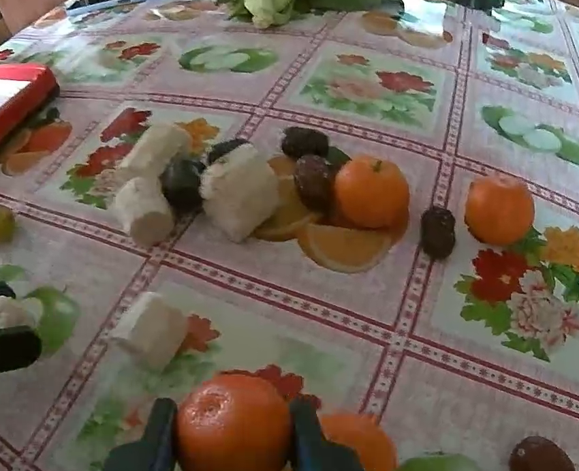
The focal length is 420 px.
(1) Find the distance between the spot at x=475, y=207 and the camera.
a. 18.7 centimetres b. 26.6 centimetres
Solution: a. 18.7 centimetres
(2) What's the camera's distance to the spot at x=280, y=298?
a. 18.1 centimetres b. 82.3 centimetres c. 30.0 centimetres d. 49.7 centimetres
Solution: a. 18.1 centimetres
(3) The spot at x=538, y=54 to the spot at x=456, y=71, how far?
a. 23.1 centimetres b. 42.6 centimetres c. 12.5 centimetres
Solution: c. 12.5 centimetres
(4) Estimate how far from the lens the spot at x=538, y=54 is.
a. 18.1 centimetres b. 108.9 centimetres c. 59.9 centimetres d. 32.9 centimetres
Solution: d. 32.9 centimetres
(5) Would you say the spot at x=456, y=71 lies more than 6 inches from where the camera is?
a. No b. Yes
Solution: b. Yes
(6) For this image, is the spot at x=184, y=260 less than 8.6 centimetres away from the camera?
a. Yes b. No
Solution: b. No
